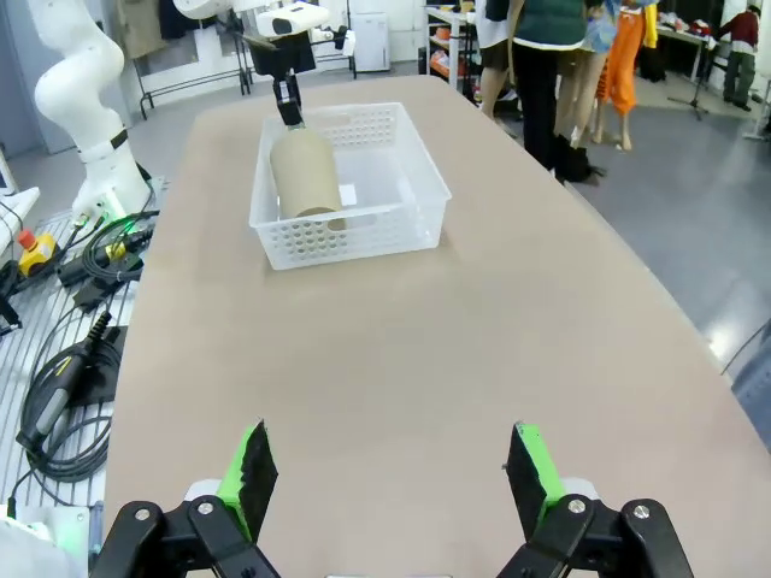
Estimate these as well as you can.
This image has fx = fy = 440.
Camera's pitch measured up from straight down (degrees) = 46 degrees
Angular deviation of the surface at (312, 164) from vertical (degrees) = 76 degrees
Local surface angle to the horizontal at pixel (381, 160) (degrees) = 2 degrees
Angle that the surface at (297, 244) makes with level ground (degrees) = 81 degrees
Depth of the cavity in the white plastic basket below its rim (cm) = 7 cm
